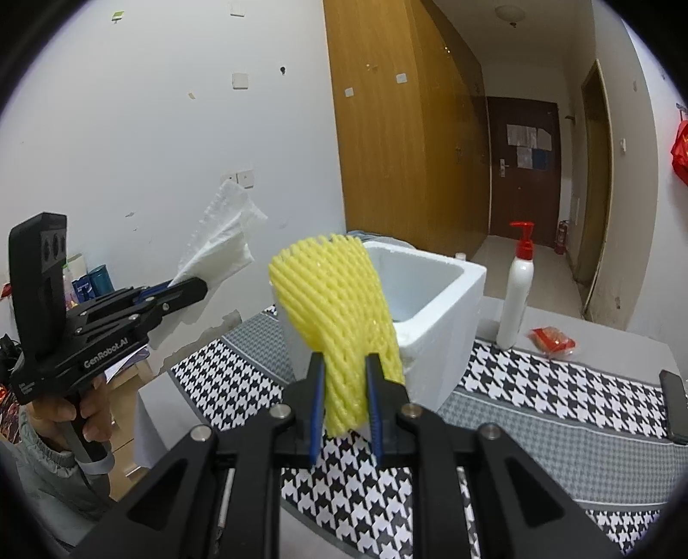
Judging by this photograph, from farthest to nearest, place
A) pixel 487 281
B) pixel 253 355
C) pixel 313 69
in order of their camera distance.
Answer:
pixel 487 281 → pixel 313 69 → pixel 253 355

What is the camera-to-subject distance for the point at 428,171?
4.226 ft

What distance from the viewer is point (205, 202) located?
986mm

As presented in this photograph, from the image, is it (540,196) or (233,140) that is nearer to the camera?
(233,140)

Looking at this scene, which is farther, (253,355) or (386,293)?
(253,355)

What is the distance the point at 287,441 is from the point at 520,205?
12.914 feet

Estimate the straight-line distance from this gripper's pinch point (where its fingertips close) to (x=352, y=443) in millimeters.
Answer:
191

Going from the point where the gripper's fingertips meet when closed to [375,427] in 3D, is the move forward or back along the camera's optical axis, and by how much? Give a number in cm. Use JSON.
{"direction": "back", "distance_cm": 5.5}

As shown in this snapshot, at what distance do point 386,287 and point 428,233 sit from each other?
1.217 m

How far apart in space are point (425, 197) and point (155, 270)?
1.372 metres

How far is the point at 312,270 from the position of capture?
14.0 centimetres

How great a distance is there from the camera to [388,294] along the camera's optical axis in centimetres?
37.4

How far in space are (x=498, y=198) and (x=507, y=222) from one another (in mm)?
351

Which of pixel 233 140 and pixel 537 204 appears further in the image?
pixel 537 204

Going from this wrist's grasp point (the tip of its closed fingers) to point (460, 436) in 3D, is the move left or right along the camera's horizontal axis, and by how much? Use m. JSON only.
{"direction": "right", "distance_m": 0.034}

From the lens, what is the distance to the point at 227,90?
0.861 meters

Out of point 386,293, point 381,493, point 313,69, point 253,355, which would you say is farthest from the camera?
point 313,69

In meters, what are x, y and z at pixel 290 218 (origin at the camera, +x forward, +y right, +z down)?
(1.384, -0.295, -0.405)

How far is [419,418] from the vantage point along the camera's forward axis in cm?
7.2

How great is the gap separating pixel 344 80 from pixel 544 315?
1.654 meters

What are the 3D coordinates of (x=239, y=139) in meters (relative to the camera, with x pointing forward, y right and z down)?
(1.011, -0.492, -0.719)

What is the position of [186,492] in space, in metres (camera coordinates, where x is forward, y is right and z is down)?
(0.041, -0.038, 0.048)

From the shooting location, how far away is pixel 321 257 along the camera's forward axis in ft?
0.478

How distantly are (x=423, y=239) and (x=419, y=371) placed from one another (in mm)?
1382

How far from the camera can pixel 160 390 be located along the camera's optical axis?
1.117 feet

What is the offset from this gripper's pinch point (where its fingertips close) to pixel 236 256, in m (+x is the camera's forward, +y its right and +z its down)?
(0.055, -0.082, -0.064)

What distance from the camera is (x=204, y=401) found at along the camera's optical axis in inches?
12.90
